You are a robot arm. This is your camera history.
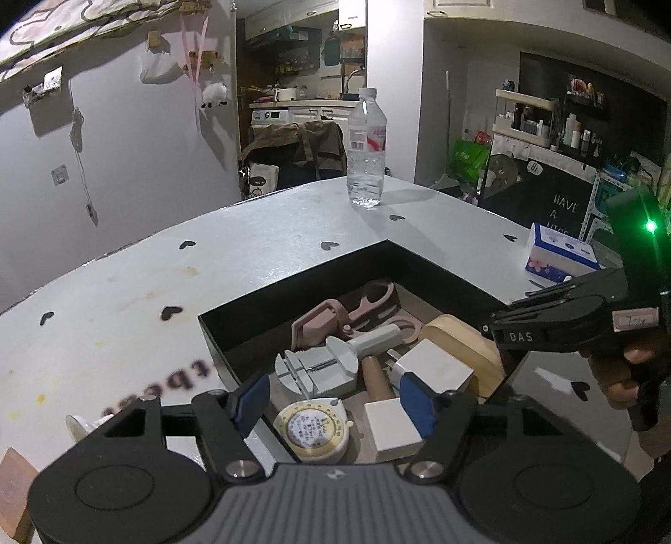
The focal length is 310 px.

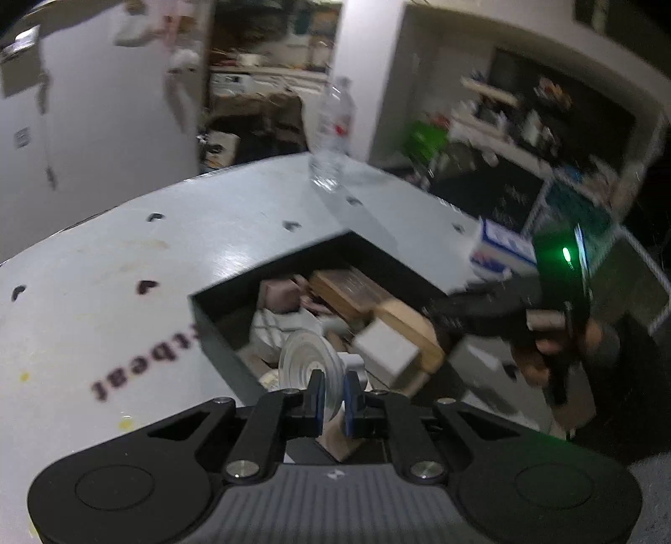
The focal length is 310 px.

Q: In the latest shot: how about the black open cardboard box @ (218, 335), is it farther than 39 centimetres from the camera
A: nope
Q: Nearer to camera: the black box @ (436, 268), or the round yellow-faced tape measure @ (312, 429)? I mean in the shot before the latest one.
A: It looks like the round yellow-faced tape measure is nearer.
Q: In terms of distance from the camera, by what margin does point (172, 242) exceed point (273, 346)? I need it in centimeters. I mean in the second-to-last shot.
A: Approximately 18.9 centimetres.
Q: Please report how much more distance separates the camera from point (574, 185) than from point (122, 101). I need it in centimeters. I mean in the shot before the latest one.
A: Depth difference is 40.2 centimetres.
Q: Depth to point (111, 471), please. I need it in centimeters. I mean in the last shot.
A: About 4.9 centimetres from the camera.
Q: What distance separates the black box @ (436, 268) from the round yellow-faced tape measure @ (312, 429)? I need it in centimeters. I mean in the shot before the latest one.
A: Close to 17.1 centimetres.
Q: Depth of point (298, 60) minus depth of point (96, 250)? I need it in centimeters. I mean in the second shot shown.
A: Point (298, 60) is 177.0 centimetres farther back.
